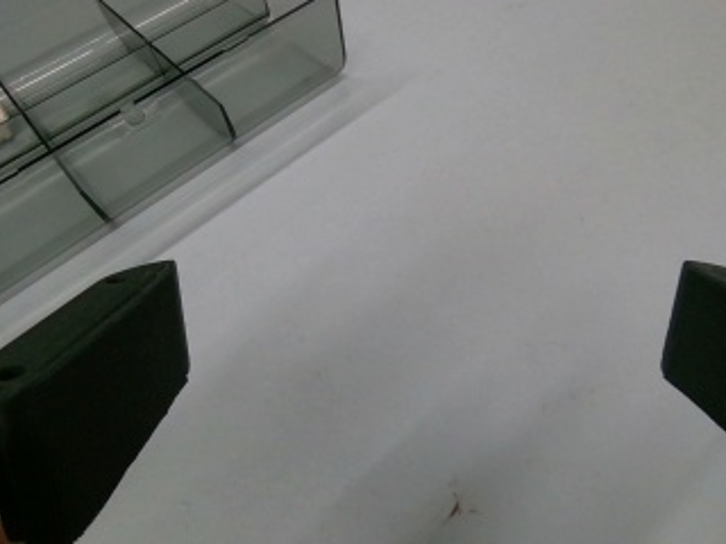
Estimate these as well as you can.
* **range to pixel (x=416, y=391):** 151 mm
* **pixel (x=493, y=391) observed depth:** 148 mm
* **real distance pixel (x=246, y=232) to pixel (x=375, y=44):** 119 mm
